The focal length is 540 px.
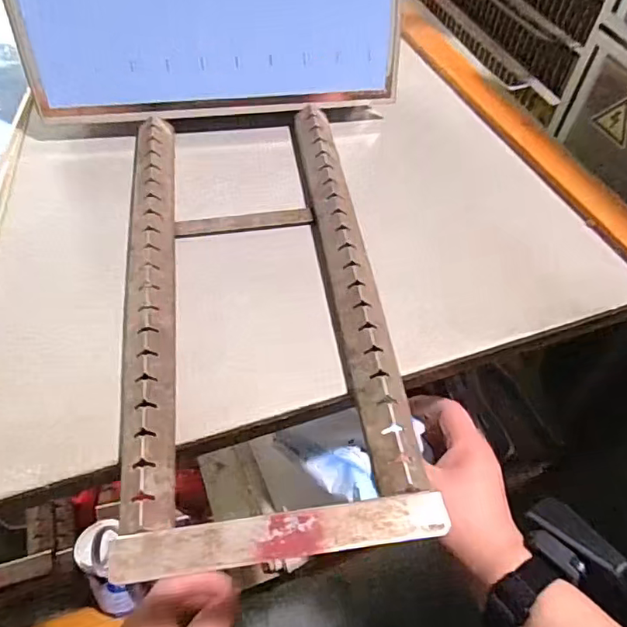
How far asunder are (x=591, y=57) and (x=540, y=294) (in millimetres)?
279

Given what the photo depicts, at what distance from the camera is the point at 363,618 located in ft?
3.163

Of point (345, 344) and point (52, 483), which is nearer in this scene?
point (52, 483)

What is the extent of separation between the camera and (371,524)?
0.285 meters

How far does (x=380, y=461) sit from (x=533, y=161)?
13.35 inches

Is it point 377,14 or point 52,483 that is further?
point 377,14

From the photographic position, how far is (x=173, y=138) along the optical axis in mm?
499

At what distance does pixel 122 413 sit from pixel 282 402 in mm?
181

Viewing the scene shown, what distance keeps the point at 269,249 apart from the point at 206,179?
0.284 ft

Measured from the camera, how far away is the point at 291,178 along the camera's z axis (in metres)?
0.501

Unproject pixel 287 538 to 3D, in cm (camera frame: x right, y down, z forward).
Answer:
(-1.4, 11.7, 28.0)

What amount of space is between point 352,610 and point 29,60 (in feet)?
3.169

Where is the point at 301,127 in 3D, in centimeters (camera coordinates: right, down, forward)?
(-1.1, -17.5, 50.6)

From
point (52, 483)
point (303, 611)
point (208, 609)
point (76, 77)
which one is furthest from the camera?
point (303, 611)

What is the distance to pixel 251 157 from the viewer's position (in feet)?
1.687

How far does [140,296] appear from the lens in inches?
14.95

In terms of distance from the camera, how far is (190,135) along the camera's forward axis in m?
0.514

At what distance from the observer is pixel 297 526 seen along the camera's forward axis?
0.283m

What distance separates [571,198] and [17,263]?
46.2 centimetres

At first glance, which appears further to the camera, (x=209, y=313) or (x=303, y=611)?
(x=303, y=611)

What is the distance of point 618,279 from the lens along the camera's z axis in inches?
16.68

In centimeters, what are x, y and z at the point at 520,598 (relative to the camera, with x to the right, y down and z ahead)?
(13.2, 18.2, 34.2)

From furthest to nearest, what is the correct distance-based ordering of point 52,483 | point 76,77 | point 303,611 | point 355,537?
point 303,611
point 76,77
point 52,483
point 355,537
